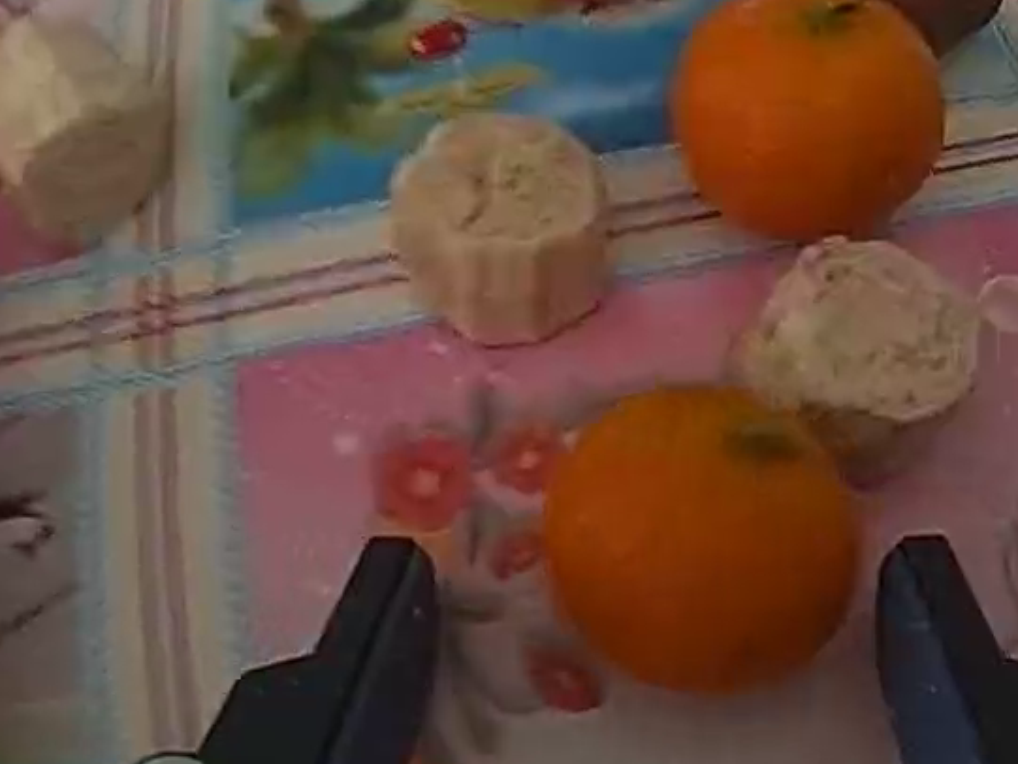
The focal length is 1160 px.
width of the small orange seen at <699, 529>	3 cm.
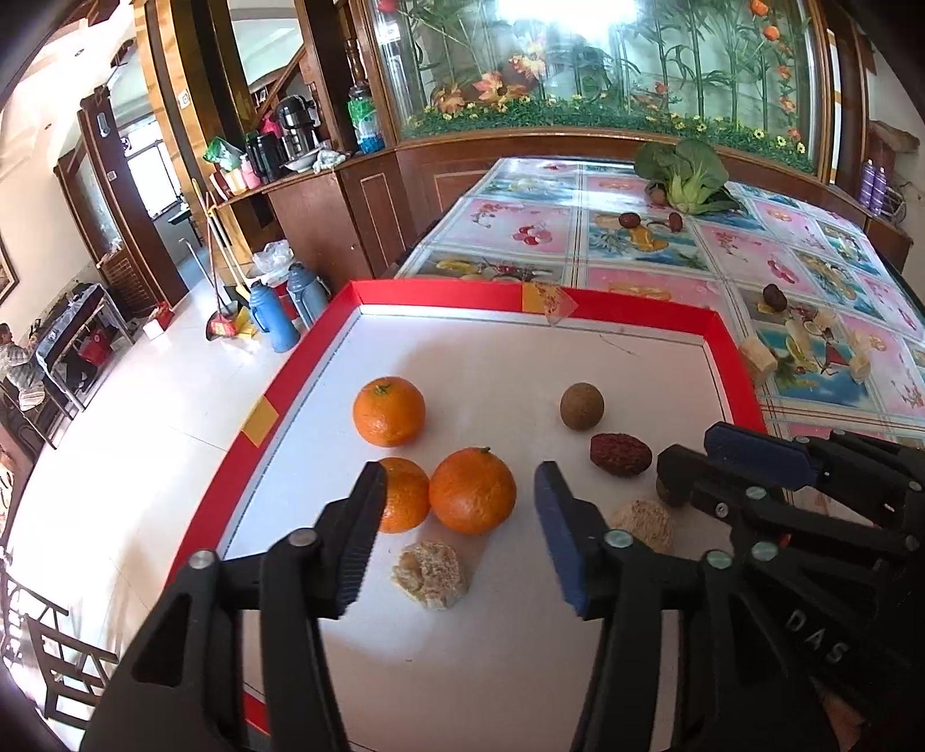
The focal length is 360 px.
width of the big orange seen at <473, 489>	3 cm.
